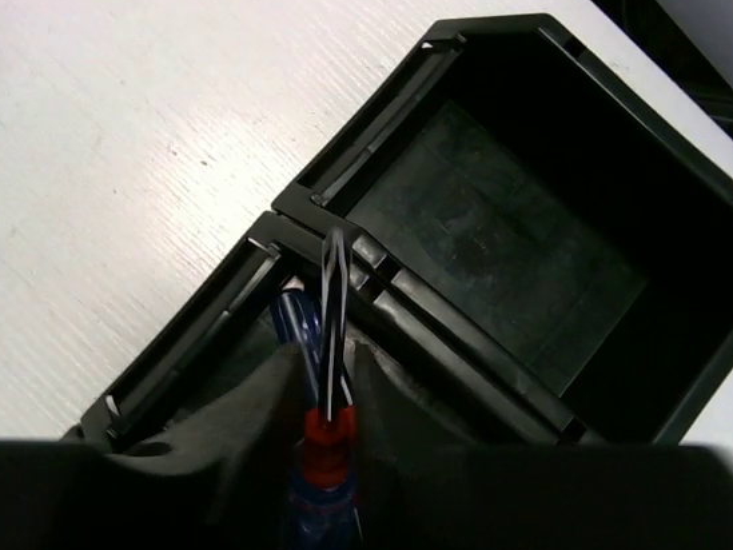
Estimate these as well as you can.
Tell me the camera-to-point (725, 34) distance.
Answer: 295 mm
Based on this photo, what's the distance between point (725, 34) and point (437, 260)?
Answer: 204 mm
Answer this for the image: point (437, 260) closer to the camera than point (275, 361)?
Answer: no
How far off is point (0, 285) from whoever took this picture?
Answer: 240 mm
